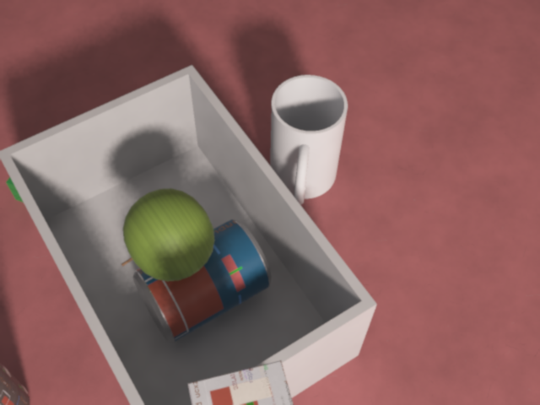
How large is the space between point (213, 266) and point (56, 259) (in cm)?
13.4

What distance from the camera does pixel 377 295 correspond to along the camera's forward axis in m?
0.676

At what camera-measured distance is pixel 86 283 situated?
675 millimetres

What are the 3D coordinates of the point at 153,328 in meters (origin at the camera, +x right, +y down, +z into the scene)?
(-0.111, 0.120, 0.651)

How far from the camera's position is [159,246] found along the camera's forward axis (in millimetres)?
540

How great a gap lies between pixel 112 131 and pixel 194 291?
18.5 centimetres

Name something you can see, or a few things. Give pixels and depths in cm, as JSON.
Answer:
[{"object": "can", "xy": [207, 286], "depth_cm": 60.2}]

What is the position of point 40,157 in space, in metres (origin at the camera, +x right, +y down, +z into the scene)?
(-0.215, -0.042, 0.637)

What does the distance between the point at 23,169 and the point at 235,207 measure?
0.216m

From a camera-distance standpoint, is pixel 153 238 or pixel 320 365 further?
pixel 320 365

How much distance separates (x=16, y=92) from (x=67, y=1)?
6.29 inches

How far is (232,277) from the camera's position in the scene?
0.610 meters

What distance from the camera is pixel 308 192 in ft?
2.378

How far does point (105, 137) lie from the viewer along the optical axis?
667mm

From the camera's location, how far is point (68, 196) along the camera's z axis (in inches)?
27.74

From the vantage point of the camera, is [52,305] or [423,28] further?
[423,28]

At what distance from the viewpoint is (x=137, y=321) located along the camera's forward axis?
65.5 centimetres

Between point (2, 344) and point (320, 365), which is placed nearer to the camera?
point (320, 365)
